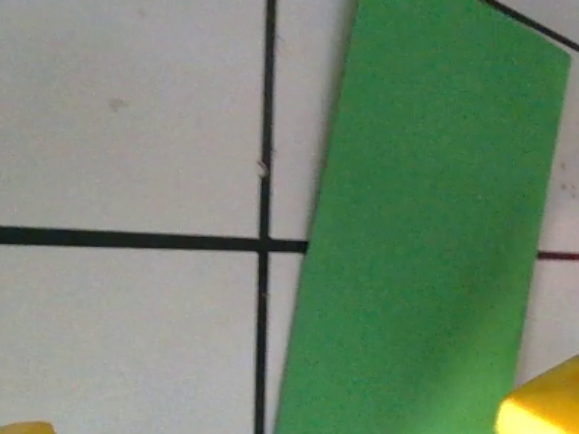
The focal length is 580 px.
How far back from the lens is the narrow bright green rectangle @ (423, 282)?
I'd say 19.7 cm.
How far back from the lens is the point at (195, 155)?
I'd say 14.8 cm.
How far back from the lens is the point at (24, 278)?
I'd say 12.4 cm.
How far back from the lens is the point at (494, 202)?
I'd say 22.4 cm.
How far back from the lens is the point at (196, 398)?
I'd say 14.5 cm.
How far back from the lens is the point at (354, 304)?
I'd say 17.8 cm.
